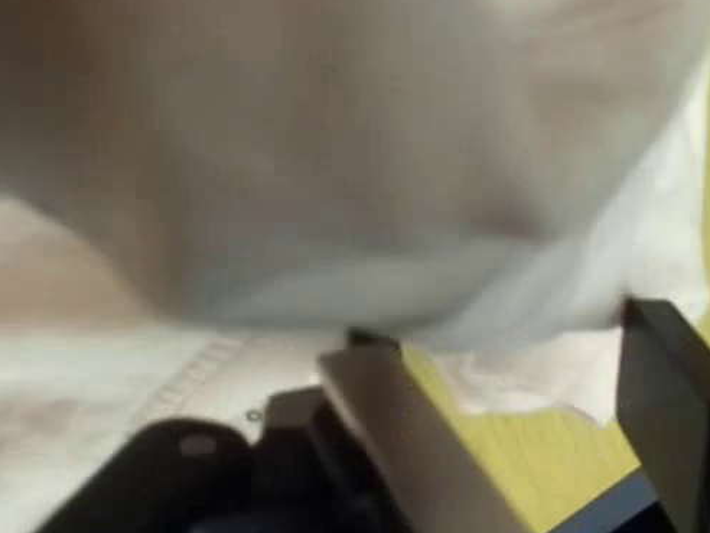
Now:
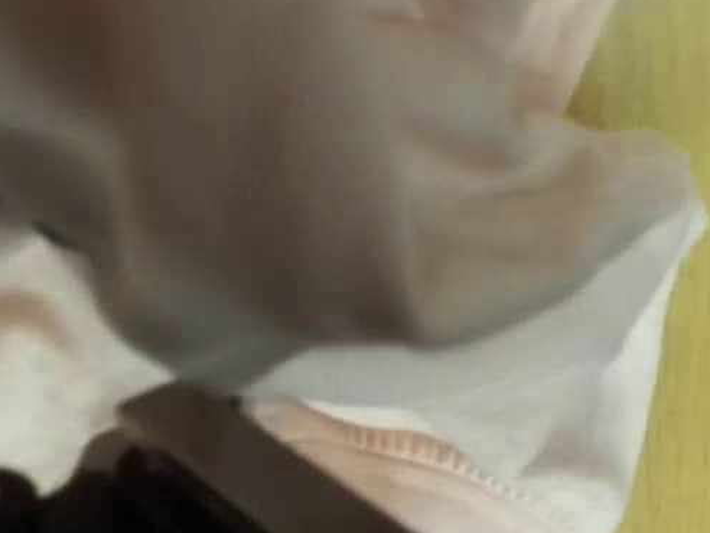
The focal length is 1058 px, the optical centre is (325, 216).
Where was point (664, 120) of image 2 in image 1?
out of view
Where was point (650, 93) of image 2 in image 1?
out of view
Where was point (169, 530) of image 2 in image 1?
on the gripper
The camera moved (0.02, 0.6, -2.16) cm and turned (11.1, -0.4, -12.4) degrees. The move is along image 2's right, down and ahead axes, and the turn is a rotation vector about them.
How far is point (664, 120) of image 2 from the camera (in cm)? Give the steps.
Same point in image 1: out of view, so can't triangulate
Depth by eye ≈ 19.5 cm
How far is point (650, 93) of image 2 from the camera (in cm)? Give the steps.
Same point in image 1: out of view, so can't triangulate
Depth by eye ≈ 19.0 cm
